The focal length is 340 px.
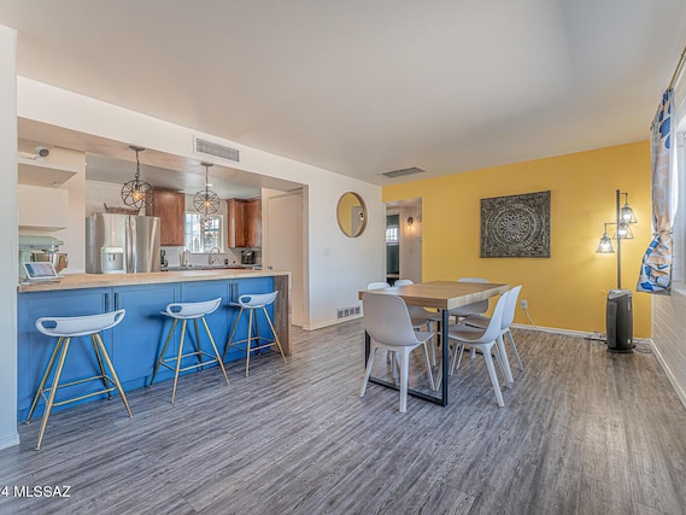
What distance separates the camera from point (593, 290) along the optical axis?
4.16 metres

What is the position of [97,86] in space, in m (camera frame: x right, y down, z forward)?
(-1.87, -1.30, 2.58)

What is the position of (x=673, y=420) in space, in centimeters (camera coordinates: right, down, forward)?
(212, 104, 211)

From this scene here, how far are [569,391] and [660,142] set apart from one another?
2.12 m

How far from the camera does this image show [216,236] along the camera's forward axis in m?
7.28

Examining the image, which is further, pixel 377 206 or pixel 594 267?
pixel 377 206

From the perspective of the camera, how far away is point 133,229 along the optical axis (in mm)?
4812

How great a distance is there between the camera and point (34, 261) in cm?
254

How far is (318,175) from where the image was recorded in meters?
4.99

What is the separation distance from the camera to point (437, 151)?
13.7 feet

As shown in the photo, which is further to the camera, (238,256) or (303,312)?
(238,256)

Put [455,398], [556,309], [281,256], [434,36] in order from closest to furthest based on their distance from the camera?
1. [434,36]
2. [455,398]
3. [556,309]
4. [281,256]

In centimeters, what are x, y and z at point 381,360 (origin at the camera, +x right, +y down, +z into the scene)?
(39, 103, 336)

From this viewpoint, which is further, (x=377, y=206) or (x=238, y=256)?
(x=238, y=256)

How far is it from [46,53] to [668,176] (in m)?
4.49

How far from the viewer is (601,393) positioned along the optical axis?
253cm

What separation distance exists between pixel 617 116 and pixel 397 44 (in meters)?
2.51

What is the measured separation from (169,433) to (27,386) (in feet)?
3.37

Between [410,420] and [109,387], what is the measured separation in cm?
224

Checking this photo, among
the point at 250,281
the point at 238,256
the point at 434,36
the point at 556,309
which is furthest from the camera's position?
the point at 238,256

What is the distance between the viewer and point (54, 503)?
4.89 feet

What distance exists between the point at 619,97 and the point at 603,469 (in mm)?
2832

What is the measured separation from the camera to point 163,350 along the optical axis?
9.27 ft
